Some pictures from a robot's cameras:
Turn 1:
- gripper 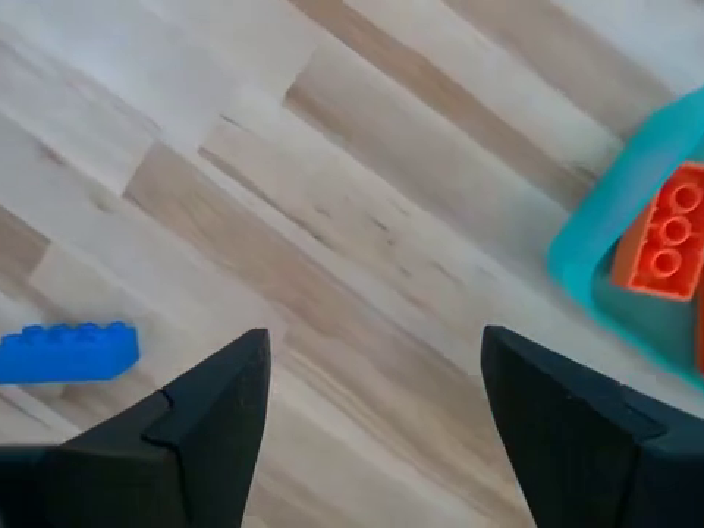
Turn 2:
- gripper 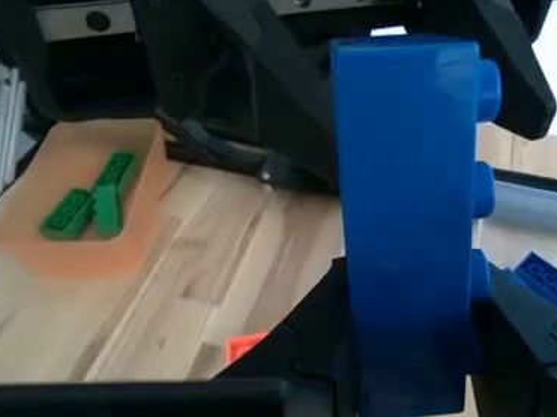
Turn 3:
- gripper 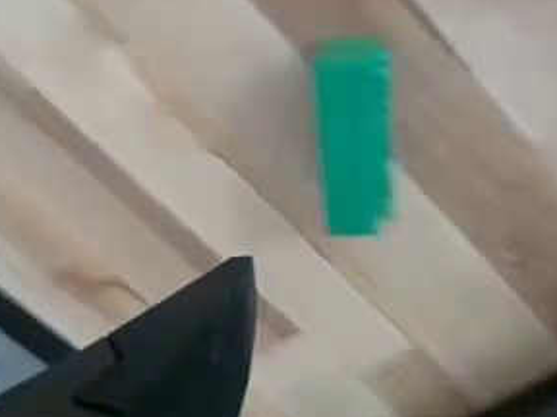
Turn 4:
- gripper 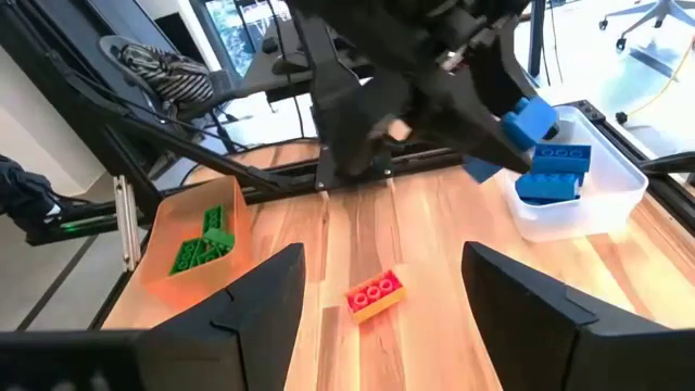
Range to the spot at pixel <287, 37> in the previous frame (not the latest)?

226 millimetres

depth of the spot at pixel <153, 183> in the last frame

593 millimetres

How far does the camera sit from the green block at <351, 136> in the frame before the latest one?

208 millimetres

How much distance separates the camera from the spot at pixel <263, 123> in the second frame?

128 millimetres

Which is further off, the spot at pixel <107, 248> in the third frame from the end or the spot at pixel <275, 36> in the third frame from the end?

The spot at pixel <107, 248> in the third frame from the end

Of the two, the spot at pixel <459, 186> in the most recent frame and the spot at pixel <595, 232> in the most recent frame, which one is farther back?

The spot at pixel <459, 186> in the most recent frame

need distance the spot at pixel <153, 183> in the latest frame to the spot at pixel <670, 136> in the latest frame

2194 millimetres

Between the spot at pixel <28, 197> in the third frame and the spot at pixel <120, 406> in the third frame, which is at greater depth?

The spot at pixel <28, 197> in the third frame

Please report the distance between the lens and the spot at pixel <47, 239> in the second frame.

565 millimetres

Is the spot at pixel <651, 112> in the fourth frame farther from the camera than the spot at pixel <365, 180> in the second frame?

Yes

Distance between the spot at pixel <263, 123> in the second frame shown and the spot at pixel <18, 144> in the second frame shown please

622 millimetres

